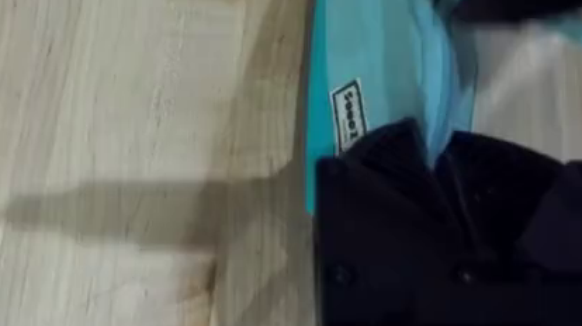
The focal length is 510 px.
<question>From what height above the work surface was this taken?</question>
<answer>28.7 cm</answer>
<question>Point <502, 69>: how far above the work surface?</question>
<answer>0.0 cm</answer>
